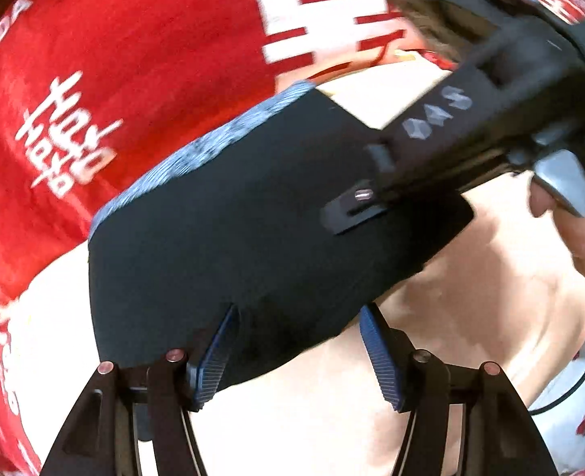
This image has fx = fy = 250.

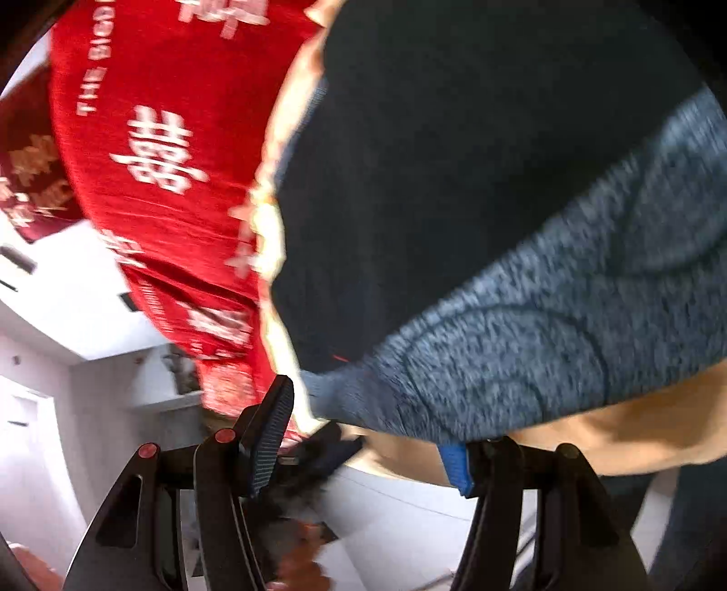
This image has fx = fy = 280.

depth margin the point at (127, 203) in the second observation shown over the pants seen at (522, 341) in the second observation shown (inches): 15.5
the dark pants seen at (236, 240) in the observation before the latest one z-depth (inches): 6.1
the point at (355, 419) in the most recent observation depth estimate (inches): 6.6
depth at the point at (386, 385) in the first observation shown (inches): 2.9
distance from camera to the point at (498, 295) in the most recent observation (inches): 2.7
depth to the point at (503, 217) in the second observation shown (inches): 2.5
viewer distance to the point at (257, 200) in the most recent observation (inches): 19.9
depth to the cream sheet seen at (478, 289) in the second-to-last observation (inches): 6.9
